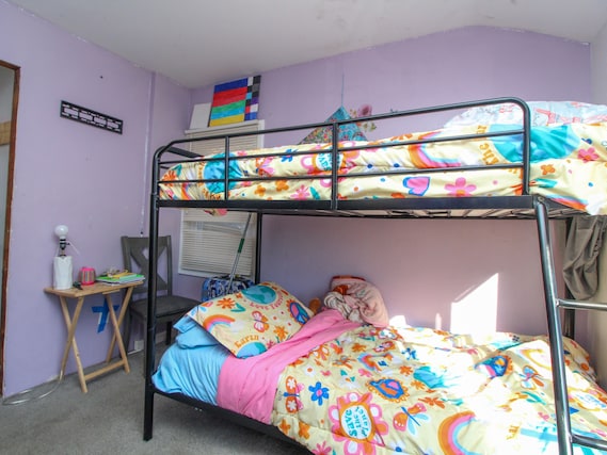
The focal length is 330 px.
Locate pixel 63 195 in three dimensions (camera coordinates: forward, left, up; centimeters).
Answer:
(242, 179, 24)

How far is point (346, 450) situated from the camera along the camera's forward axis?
1309mm

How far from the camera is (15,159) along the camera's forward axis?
214 centimetres

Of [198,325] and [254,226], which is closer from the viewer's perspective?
[198,325]

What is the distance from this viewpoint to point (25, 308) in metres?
2.21

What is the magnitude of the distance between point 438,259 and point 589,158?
141 centimetres

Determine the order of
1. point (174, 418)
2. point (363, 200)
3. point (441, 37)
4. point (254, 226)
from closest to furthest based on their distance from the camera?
1. point (363, 200)
2. point (174, 418)
3. point (441, 37)
4. point (254, 226)

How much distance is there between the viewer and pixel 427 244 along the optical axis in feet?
7.94

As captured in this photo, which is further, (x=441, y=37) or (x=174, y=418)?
(x=441, y=37)

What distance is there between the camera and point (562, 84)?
2.11 meters

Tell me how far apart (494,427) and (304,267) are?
181 centimetres

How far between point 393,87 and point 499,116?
3.96ft

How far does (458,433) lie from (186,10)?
2.69 meters

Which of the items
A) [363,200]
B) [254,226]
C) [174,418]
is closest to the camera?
[363,200]

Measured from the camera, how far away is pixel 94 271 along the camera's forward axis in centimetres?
247

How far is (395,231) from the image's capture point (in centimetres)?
251

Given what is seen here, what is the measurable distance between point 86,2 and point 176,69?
968mm

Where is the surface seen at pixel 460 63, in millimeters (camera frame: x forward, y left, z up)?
(2343, -1071, 1128)

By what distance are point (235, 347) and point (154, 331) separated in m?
0.55

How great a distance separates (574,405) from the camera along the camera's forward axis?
1315 mm

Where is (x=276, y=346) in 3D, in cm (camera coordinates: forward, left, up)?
(180, 15, -64)

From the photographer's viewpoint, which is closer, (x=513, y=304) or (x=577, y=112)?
(x=577, y=112)

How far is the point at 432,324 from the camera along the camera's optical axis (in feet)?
7.79
